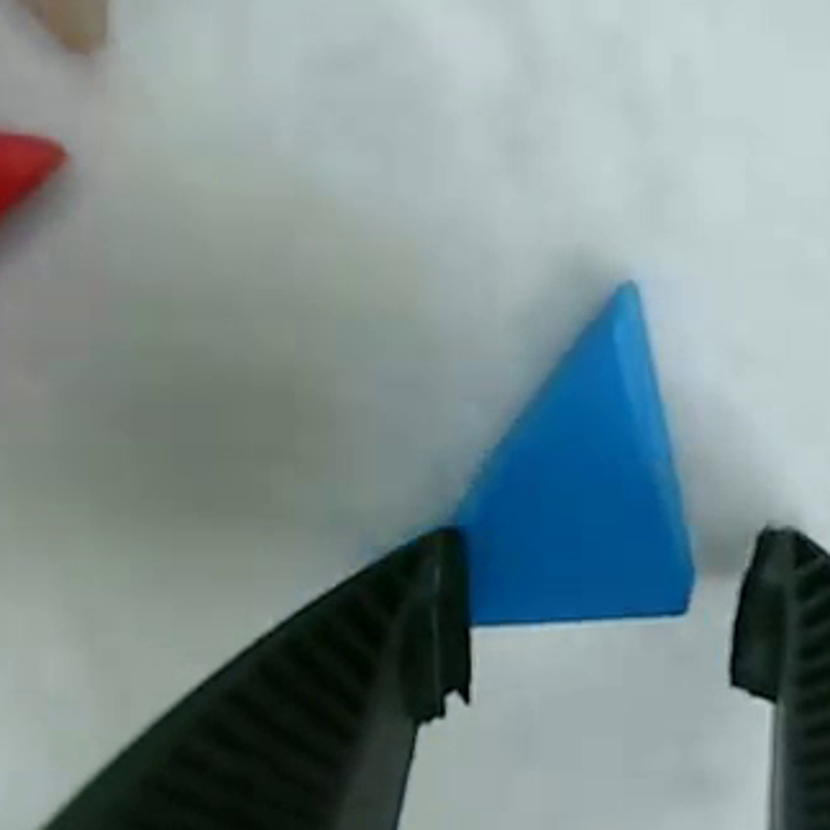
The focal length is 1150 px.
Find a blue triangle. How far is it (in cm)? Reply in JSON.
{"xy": [580, 493], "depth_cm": 11.2}
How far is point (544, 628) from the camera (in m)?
0.125
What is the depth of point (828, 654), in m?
0.103
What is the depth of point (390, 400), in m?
0.112
